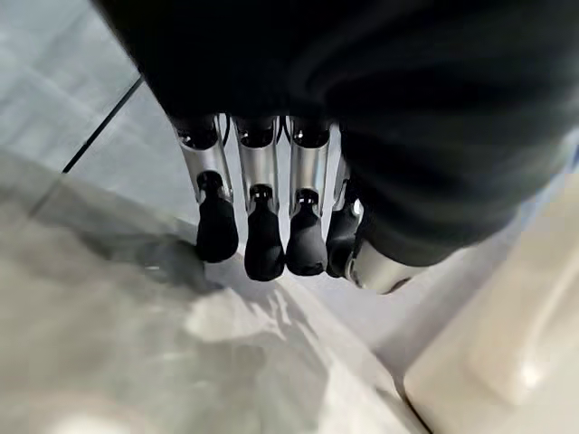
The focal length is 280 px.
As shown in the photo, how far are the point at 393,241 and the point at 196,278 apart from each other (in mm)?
71

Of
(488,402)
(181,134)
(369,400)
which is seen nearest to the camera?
(181,134)

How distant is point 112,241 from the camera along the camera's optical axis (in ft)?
0.273

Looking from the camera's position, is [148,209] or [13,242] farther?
[148,209]

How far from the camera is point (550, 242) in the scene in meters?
0.180

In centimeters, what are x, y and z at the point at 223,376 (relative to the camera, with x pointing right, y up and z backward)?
(-1.6, -3.1, -6.0)

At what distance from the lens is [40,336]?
1.55 inches

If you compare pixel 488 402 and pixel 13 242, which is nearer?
pixel 13 242

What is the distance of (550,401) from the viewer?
6.41 inches

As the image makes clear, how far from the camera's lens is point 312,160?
118 millimetres

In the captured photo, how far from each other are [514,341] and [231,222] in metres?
0.183

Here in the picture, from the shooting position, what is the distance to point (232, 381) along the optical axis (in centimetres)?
6.1

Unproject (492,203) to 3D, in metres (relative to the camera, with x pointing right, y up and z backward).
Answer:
(0.044, 0.007, -0.063)

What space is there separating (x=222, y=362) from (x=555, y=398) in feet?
0.674

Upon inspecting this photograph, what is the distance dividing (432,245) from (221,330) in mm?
63

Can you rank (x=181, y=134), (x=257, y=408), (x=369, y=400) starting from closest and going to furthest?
(x=257, y=408), (x=181, y=134), (x=369, y=400)

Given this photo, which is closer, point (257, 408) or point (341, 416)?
point (257, 408)

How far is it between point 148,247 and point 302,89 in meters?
0.073

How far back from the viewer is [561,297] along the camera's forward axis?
17.3 centimetres

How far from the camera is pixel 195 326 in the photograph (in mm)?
82

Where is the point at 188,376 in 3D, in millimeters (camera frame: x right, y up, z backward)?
(-20, -27, -53)

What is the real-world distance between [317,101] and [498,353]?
0.626 feet

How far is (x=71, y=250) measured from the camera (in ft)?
0.228
